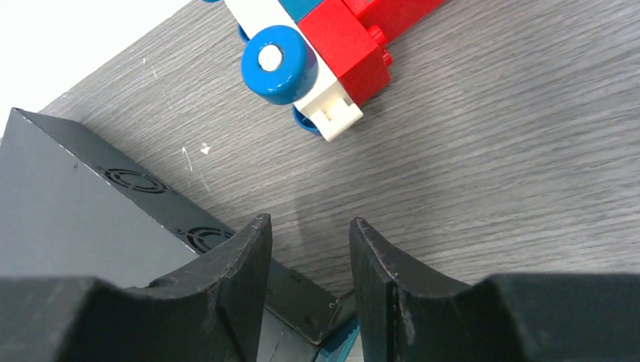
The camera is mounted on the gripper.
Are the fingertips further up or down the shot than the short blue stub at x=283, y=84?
down
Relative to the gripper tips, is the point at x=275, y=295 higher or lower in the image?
lower
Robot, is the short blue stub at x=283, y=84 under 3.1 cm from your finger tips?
no
